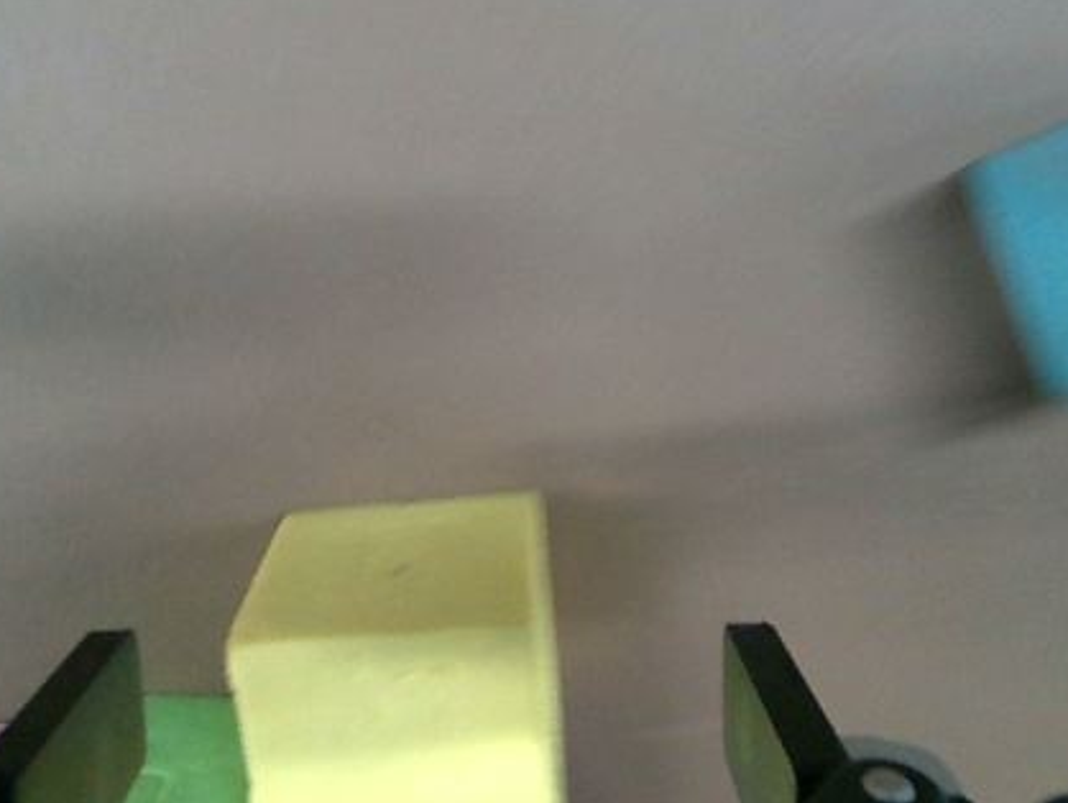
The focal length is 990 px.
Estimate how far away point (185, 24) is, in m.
0.224
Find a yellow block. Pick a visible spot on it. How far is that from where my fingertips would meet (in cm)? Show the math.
Where the fingertips would meet: pixel (436, 638), depth ~ 16.4 cm
Yellow block: pixel (389, 655), depth ~ 18.4 cm
Forward = object depth - fingertip depth = 18.4 - 16.4 = 2.0 cm
Right of the fingertips ~ -1.0 cm
Down from the fingertips ~ 1.1 cm
Straight-line distance = sqrt(forward**2 + right**2 + down**2) = sqrt(2.0**2 + (-1.0)**2 + 1.1**2) = 2.5 cm
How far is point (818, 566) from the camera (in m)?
0.250
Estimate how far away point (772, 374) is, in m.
0.239
